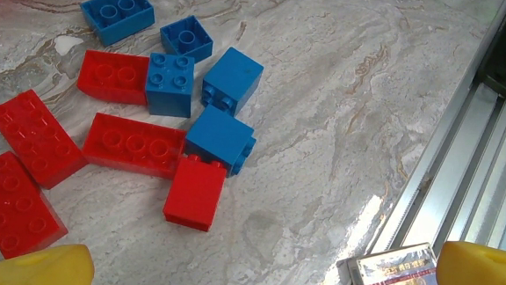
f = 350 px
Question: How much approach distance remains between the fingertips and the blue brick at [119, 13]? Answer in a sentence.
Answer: The forward offset of the blue brick at [119, 13] from the gripper's fingertips along the gripper's pointing direction is 9.0 in.

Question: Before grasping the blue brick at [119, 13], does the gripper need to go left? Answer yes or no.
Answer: yes

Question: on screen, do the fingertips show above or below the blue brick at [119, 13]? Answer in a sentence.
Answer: The fingertips appear below the blue brick at [119, 13] in the frame.

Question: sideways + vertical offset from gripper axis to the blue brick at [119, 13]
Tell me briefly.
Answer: Move 4.7 in to the left and 1.5 in up.

